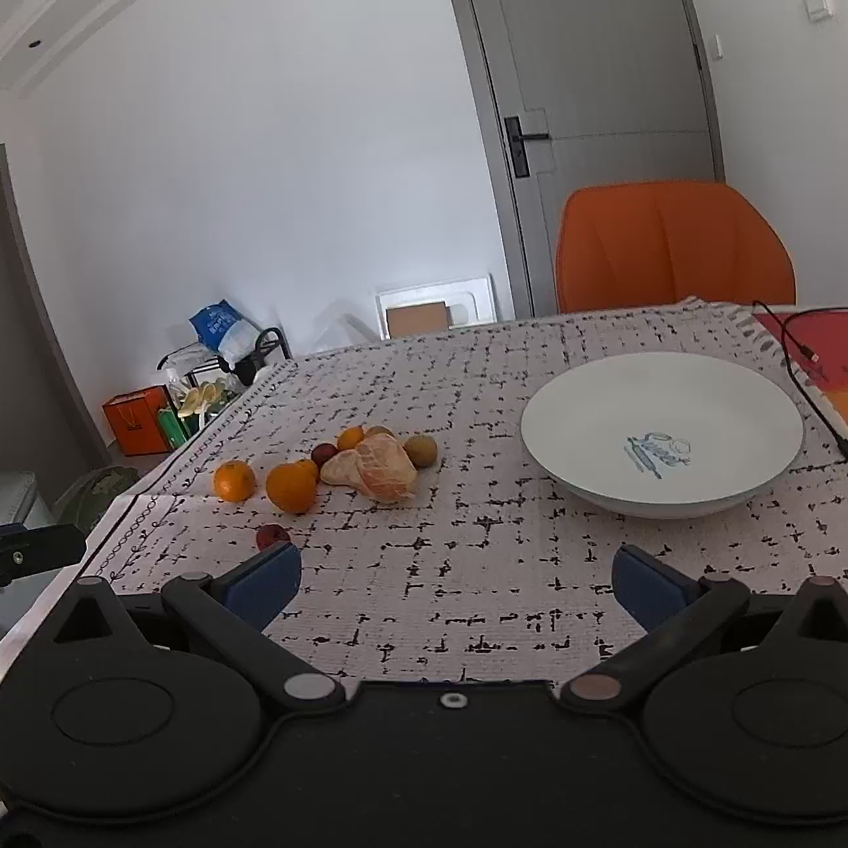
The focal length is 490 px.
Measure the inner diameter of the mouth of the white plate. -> Around 195mm
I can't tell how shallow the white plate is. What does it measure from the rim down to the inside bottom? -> Around 34mm
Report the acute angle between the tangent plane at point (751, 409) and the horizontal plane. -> Around 40°
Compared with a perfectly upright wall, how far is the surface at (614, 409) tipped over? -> Around 68°
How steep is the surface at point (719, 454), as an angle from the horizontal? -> Around 5°
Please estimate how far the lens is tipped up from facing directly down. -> Around 62°
